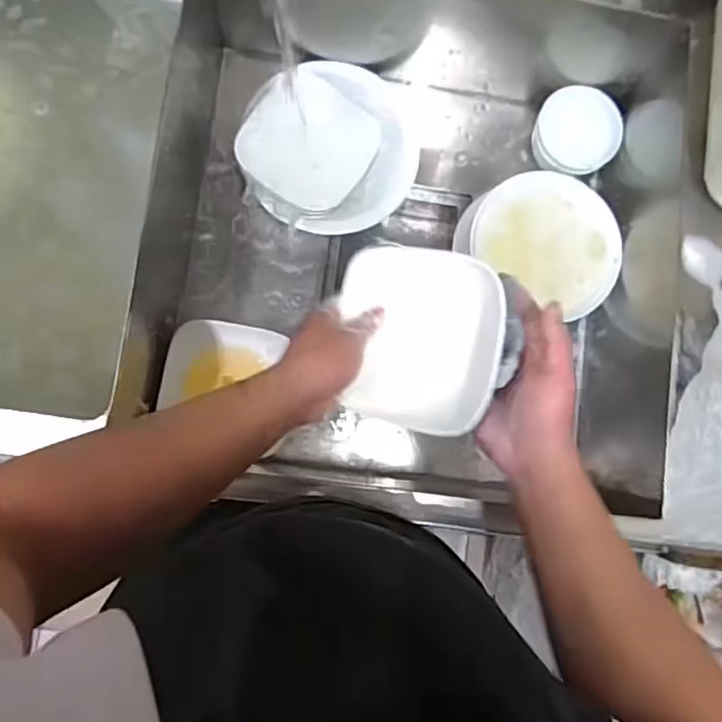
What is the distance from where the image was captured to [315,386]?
0.485 m

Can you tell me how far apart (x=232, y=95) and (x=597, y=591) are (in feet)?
2.360

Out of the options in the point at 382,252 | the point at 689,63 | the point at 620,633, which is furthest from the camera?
the point at 689,63

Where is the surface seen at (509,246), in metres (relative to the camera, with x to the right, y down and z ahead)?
(0.187, -0.144, 0.762)

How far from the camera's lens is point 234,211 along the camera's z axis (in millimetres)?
798

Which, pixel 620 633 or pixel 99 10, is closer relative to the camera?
pixel 620 633

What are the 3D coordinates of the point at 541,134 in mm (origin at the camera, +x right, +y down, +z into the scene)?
(239, -301, 809)

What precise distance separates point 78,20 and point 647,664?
86.3 centimetres

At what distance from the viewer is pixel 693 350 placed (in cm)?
62.8

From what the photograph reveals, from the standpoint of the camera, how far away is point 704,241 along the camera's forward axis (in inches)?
24.82

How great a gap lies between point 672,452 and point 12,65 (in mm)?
852

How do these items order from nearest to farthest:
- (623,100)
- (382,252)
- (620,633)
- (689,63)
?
(620,633) → (382,252) → (689,63) → (623,100)

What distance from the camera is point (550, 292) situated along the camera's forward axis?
772 mm

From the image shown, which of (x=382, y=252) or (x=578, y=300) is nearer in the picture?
(x=382, y=252)

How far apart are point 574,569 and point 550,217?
1.521ft

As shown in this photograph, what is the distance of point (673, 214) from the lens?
0.650m

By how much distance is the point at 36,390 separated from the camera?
0.632 metres

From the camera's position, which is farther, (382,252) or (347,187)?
(347,187)

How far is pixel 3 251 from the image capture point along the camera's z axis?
0.659m

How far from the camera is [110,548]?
1.231ft

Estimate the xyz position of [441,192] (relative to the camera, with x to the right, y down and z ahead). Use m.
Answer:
(0.114, -0.240, 0.865)

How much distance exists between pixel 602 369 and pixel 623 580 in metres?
0.417

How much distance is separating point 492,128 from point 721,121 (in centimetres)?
32.1
